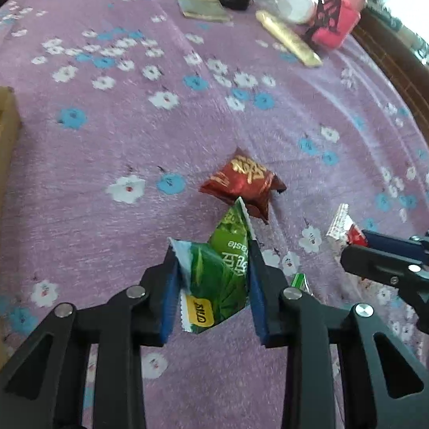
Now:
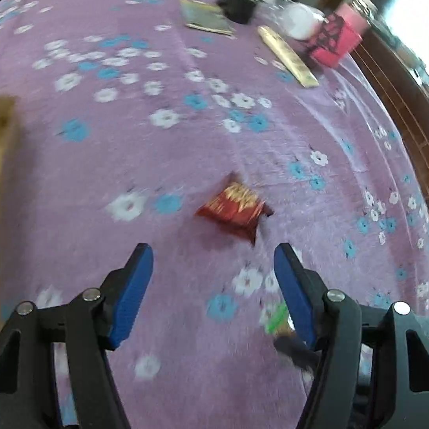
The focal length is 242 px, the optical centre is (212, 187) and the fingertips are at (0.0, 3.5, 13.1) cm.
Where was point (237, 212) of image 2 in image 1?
[246, 184]
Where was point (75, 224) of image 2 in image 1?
[73, 210]
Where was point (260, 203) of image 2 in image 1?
[269, 175]
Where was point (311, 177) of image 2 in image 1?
[323, 153]
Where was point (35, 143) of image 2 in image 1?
[32, 134]
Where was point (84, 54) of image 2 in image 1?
[80, 48]
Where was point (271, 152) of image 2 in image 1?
[279, 129]
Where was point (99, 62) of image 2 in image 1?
[95, 54]
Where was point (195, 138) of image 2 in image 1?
[197, 117]
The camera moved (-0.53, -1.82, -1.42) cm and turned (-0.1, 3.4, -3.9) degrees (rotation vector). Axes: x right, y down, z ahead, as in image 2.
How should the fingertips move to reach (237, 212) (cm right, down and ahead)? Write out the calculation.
Same point in image 1: (246, 184)
Lens distortion: small
Corrected for the turn = (246, 184) rotated by (0.1, -3.4, 3.9) degrees = (232, 185)
Shift in y = 185 - 212 = -27 px
Pixels from centre = 185 - 187 = -2 px
Depth = (focal length * move down - pixels from centre * move ahead) / shift = (242 * (-1.82) - (-2) * (-1.42)) / (-27) = (-440.44 - 2.84) / (-27) = -443.28 / (-27) = 16.4 cm
Right of the camera = (x - centre x) * depth / focal length = (237 - 212) * 16.4 / 242 = 1.7 cm
Down from the camera = (y - centre y) * depth / focal length = (212 - 187) * 16.4 / 242 = 1.7 cm
From the fingertips = (right, down, depth) - fingertips = (1.7, 1.7, 16.4) - (0.0, 3.5, 13.1) = (1.7, -1.8, 3.3) cm
Between the fingers? no
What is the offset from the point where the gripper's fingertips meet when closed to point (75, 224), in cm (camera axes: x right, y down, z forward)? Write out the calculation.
Same point in image 1: (73, 210)
Lens distortion: too large to triangulate
Depth by eye ~ 15.4 cm
Right of the camera ~ -9.9 cm
Down from the camera ~ 2.7 cm
From the fingertips = (right, down, depth) - fingertips = (-9.9, 2.7, 15.4) - (0.0, 3.5, 13.1) = (-9.9, -0.8, 2.3) cm
Between the fingers? no
